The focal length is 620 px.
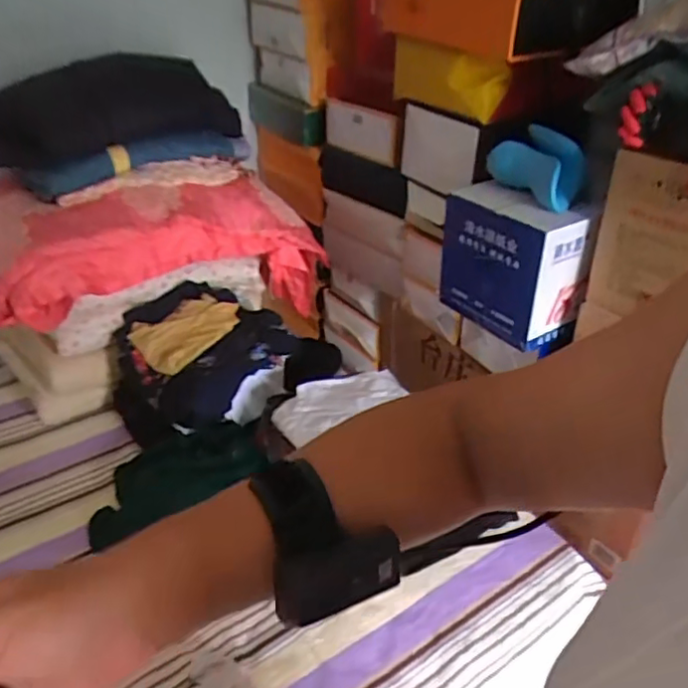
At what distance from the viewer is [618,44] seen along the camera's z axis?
101.2 cm

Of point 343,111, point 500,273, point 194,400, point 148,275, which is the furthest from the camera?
point 343,111

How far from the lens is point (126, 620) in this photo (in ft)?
0.965

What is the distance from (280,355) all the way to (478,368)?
1.591ft

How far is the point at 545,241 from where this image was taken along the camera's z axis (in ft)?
3.510

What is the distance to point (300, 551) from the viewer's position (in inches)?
12.74

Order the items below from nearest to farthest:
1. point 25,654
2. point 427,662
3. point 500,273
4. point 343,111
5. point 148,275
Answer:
point 25,654, point 427,662, point 500,273, point 148,275, point 343,111

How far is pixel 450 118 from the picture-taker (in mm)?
1350

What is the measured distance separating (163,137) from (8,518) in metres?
0.871

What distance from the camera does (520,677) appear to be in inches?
40.45

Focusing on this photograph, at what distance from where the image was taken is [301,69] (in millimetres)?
1551

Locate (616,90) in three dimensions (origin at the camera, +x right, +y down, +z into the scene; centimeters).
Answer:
(46.8, -43.4, 106.8)

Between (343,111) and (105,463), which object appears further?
(343,111)

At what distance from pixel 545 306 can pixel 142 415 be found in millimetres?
851

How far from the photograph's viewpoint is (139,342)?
1.361 metres

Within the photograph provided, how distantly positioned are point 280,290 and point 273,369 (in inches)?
14.68

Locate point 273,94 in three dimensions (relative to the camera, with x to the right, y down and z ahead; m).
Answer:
(-0.191, -0.677, 1.691)

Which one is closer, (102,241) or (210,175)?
(102,241)

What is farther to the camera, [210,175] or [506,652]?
[210,175]

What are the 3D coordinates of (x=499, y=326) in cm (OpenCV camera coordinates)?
(30.1, -3.4, 120.2)

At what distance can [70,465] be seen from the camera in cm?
129.6

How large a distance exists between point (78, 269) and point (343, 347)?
740mm

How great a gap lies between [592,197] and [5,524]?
1287 millimetres
